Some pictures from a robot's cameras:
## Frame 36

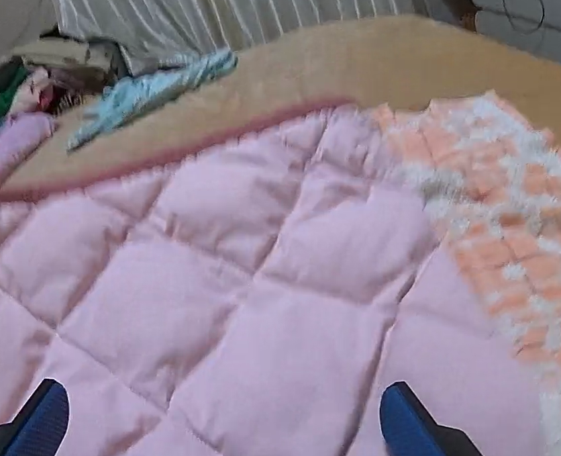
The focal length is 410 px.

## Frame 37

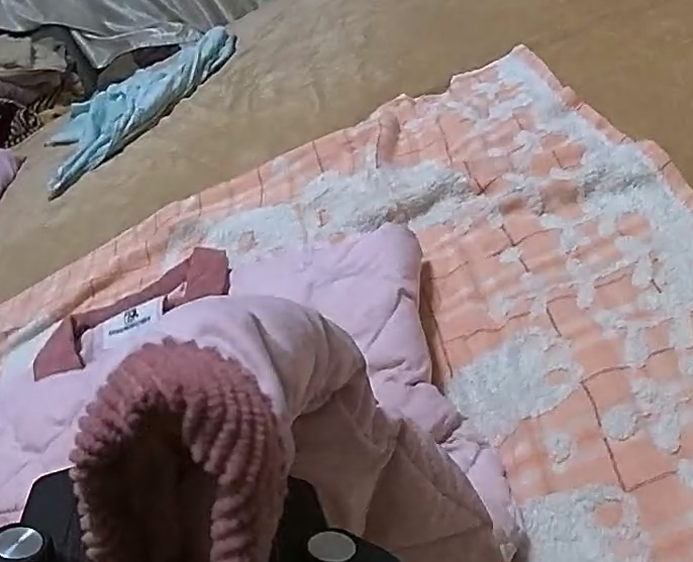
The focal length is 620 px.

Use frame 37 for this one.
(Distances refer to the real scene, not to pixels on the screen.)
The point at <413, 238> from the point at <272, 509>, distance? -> 0.42 m
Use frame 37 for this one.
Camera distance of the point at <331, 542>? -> 0.08 m
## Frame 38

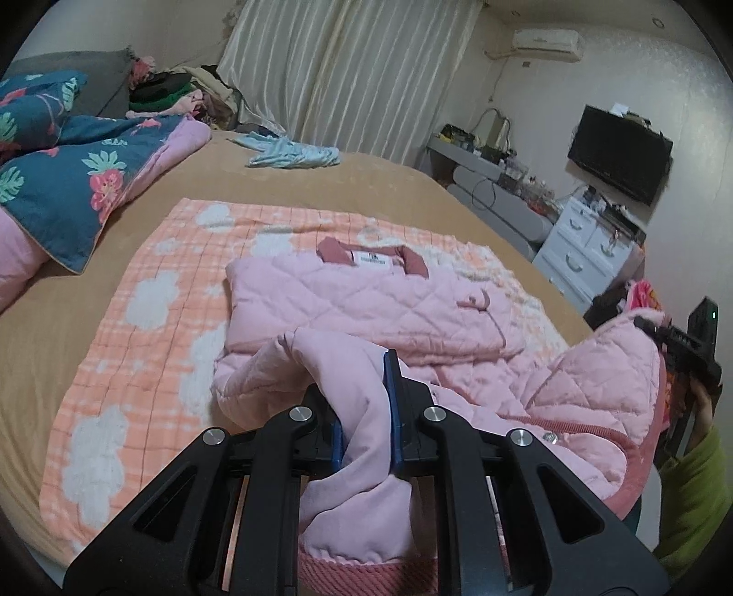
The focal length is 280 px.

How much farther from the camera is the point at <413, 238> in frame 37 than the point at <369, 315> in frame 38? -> 0.10 m
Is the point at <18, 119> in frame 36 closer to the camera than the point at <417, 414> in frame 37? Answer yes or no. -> no
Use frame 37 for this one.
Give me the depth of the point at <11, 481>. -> 0.39 m
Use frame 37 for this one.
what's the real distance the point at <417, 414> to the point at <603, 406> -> 0.11 m
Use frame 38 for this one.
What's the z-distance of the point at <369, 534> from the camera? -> 0.06 m
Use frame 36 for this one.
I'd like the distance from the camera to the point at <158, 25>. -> 2.33 m
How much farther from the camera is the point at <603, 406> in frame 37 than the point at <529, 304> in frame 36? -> 0.11 m
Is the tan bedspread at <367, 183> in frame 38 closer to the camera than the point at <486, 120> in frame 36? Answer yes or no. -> no
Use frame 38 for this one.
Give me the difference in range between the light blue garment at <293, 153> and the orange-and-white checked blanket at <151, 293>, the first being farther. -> 0.73 m
